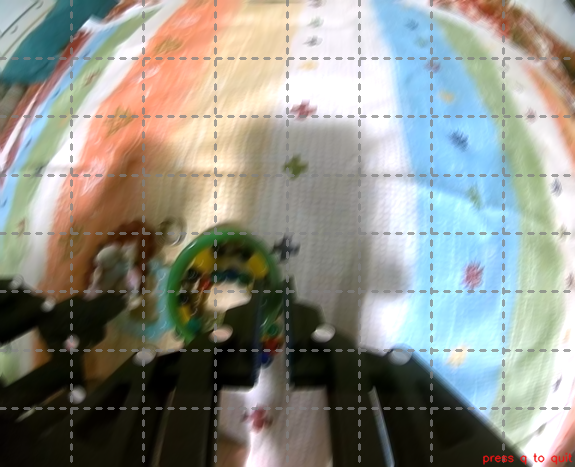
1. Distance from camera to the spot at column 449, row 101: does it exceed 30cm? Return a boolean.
False
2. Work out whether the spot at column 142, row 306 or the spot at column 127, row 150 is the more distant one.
spot at column 127, row 150
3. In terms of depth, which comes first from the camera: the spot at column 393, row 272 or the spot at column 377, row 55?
spot at column 393, row 272
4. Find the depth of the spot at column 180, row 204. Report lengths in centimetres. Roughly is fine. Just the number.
17
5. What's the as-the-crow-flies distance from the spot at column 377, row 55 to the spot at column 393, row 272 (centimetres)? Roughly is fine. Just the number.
22
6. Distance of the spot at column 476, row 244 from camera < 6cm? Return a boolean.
False
